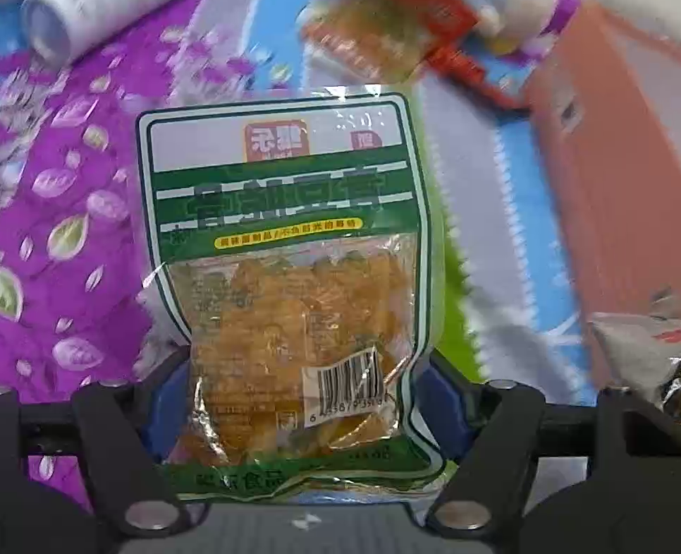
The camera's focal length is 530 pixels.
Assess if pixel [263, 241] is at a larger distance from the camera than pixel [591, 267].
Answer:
no
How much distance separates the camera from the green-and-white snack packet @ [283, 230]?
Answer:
0.156 metres
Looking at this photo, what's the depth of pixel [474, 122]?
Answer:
0.404 metres
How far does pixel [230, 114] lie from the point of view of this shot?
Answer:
0.165 metres
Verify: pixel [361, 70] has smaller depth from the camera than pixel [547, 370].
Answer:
no
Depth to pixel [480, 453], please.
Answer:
0.078 metres
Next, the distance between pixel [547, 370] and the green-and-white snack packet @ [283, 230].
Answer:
0.211 metres
